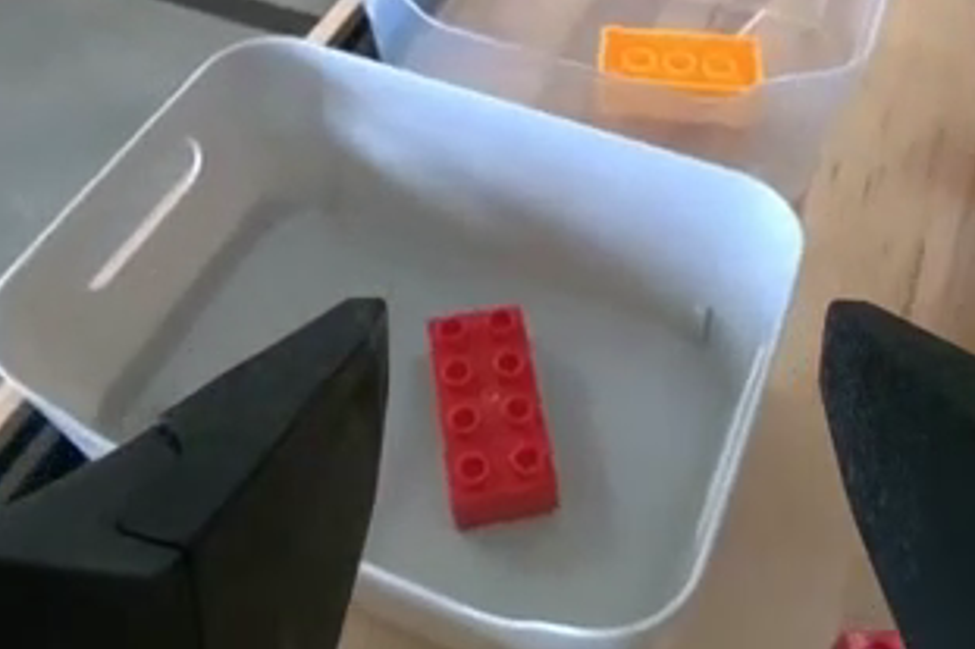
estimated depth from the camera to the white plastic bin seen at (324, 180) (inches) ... 14.4
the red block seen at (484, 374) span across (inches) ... 1.2
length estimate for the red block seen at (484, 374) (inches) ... 2.6
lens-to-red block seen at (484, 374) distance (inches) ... 12.2
